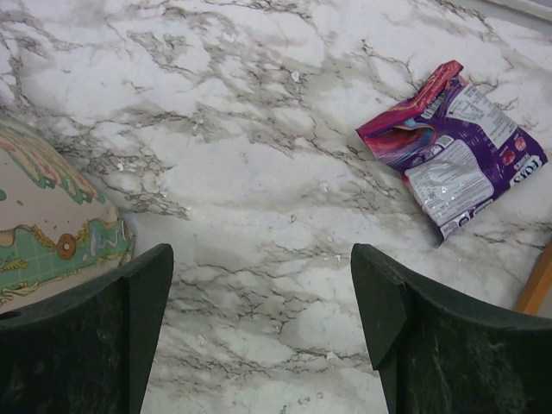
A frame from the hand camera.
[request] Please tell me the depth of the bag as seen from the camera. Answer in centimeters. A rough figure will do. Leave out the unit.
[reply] 22
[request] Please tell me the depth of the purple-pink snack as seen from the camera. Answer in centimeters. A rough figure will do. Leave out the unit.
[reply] 29
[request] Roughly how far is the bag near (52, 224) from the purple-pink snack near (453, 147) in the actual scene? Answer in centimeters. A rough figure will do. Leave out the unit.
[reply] 31
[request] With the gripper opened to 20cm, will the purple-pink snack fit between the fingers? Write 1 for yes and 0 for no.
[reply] 1
